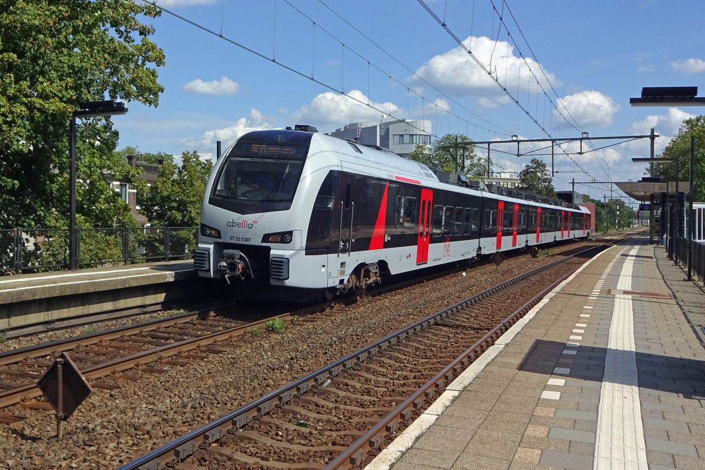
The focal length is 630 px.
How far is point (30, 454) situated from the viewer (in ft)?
16.9

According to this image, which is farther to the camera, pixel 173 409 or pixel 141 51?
pixel 141 51

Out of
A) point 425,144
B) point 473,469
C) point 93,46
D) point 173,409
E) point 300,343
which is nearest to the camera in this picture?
point 473,469

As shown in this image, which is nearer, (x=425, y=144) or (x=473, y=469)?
(x=473, y=469)

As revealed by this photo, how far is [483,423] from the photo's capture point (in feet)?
19.1

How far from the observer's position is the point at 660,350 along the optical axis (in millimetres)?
9344

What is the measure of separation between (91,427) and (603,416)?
4.79m

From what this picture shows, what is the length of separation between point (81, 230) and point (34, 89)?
11.8 ft

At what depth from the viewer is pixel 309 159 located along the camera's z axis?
11445 millimetres

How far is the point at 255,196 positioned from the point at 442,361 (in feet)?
15.7

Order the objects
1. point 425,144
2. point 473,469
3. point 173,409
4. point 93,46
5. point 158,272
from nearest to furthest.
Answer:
point 473,469 < point 173,409 < point 158,272 < point 93,46 < point 425,144

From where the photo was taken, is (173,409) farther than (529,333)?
No

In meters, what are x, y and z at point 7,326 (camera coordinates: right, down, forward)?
(-5.42, 1.45, 9.95)

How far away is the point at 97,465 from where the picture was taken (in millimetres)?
5016

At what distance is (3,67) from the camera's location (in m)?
15.1

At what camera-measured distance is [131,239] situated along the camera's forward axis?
1761cm

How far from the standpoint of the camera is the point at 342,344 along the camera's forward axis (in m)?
9.68

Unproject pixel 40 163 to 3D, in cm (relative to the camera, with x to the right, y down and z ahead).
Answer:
(-863, -199, 1753)

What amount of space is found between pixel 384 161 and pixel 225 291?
4.75 metres

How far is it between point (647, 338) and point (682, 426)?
491 centimetres

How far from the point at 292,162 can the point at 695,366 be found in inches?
281

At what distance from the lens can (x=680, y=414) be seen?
6188 mm

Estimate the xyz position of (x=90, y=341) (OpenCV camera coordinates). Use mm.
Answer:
(-3844, 1558, 9297)
